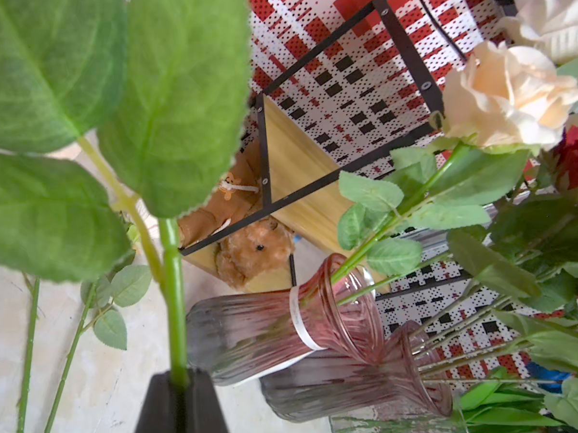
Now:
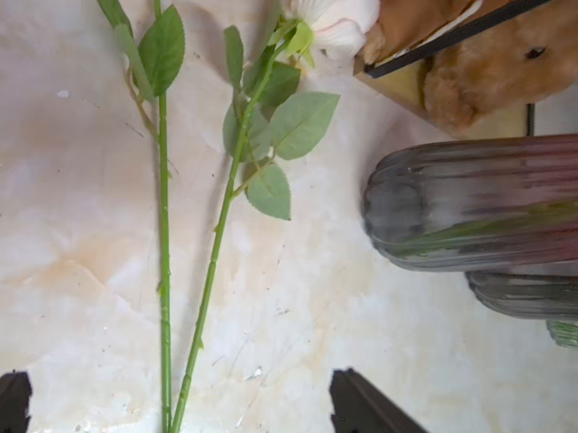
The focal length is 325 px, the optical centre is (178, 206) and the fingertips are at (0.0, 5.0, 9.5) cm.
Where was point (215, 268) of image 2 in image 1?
[64, 386]
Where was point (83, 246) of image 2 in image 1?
out of view
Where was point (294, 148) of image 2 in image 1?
[127, 299]
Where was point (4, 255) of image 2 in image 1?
out of view
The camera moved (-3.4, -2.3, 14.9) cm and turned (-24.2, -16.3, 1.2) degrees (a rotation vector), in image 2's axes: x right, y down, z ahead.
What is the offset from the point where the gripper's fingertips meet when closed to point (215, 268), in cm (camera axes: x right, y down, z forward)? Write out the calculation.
Match in image 1: (64, 386)
Lens distortion: small
Corrected for the turn = (64, 386) rotated by (24.2, 16.3, -1.2) degrees = (171, 229)
Parallax in x = 171 - 215 = -44 px
Pixels from centre = 171 - 178 = -7 px
Depth = (focal length × move right - pixels from centre × move ahead) / parallax = (325 × (-3.4) - (-7) × 14.9) / (-44) = (-1105 - (-104.3)) / (-44) = -1000.7 / (-44) = 22.7 cm
Right of the camera ≈ 2.6 cm
Down from the camera ≈ 4.0 cm
Offset = (right, down, depth) - fingertips = (2.6, 4.0, 22.7) - (0.0, 5.0, 9.5) = (2.6, -1.0, 13.2) cm
Would closing now pinch that exact spot? no
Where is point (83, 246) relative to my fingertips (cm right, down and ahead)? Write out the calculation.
Match in image 1: out of view, so can't triangulate
Depth ≈ 19.8 cm
Right of the camera = (x - centre x) × depth / focal length = (83 - 178) × 19.8 / 325 = -5.8 cm
Down from the camera = (y - centre y) × depth / focal length = (246 - 206) × 19.8 / 325 = 2.4 cm
Offset = (right, down, depth) - fingertips = (-5.8, 2.4, 19.8) - (0.0, 5.0, 9.5) = (-5.8, -2.6, 10.3) cm
Would closing now pinch that exact spot? no
